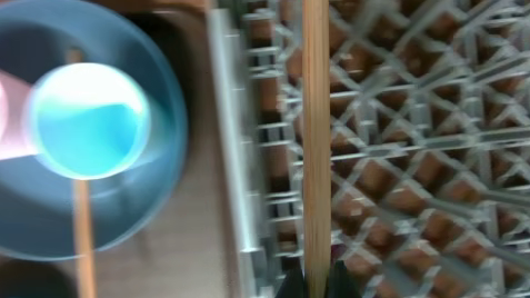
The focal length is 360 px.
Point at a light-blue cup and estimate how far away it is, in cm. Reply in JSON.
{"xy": [95, 122], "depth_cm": 26.6}
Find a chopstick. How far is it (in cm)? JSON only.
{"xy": [75, 56], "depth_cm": 31.1}
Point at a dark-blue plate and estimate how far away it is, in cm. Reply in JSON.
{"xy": [13, 196], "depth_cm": 30.9}
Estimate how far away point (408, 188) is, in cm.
33.6
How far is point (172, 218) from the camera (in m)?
0.328
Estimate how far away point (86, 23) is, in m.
0.285
